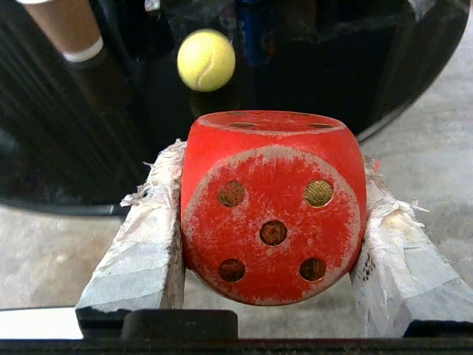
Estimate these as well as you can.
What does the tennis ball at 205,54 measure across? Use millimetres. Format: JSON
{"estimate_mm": 64}
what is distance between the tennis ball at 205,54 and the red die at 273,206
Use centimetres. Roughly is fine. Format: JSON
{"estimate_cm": 29}
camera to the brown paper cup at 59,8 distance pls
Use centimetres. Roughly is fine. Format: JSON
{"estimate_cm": 39}
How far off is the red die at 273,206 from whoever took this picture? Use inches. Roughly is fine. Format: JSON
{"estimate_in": 4}
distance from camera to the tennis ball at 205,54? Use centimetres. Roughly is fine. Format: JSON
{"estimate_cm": 35}
